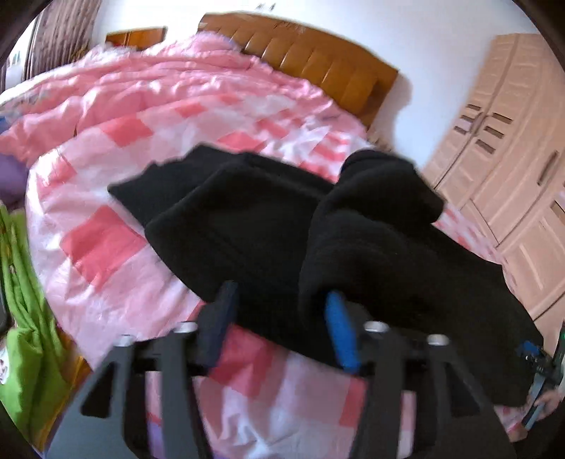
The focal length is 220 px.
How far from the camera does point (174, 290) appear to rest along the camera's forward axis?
0.116 metres

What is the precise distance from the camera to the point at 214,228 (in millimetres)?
147

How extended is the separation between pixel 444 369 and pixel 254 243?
134mm

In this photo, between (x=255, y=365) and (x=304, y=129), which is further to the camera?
(x=304, y=129)

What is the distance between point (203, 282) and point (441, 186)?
1.628 meters

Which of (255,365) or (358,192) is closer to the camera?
(255,365)

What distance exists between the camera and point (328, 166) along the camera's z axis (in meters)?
0.303

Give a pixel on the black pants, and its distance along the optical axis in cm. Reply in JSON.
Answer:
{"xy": [254, 226], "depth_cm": 16.1}

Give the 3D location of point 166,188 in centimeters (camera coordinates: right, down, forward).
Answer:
(-9.4, -3.6, 15.9)

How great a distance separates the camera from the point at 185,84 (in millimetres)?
414

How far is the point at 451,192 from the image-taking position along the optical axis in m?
1.074

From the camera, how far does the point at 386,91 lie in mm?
1252

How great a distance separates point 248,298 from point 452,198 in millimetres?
1447

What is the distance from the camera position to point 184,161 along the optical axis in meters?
0.194

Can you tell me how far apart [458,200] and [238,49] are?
1853 millimetres

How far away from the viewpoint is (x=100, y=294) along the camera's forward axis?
91 millimetres

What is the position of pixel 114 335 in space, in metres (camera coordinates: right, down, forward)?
(-0.090, 0.055, 0.082)

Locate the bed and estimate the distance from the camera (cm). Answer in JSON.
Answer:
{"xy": [102, 244], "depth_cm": 11.0}

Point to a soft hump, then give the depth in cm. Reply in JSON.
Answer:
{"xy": [374, 212], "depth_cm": 16.4}

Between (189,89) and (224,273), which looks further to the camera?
(189,89)
